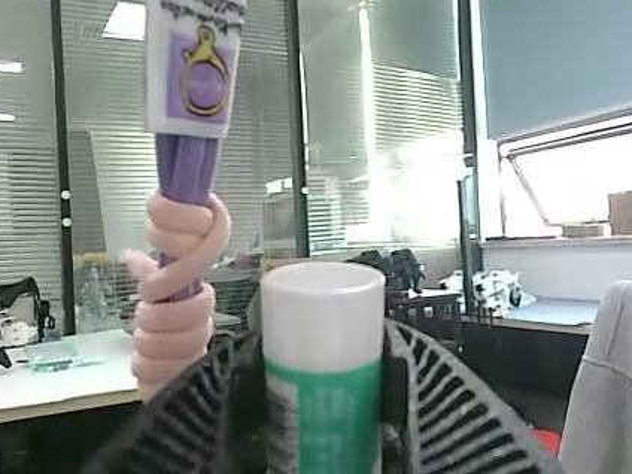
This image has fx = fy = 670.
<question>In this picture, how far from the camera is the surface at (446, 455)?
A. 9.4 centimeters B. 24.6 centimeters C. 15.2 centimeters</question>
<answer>A</answer>
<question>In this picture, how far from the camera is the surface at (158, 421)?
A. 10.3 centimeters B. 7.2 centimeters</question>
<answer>A</answer>
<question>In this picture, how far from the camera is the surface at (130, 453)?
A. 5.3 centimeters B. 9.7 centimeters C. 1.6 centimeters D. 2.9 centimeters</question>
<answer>B</answer>
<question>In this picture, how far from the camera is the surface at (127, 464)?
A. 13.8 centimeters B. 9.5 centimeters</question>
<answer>B</answer>
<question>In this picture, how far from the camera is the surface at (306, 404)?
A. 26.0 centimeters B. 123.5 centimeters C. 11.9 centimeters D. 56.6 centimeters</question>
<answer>C</answer>
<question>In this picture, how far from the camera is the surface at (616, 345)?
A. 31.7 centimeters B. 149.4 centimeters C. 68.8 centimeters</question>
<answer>C</answer>
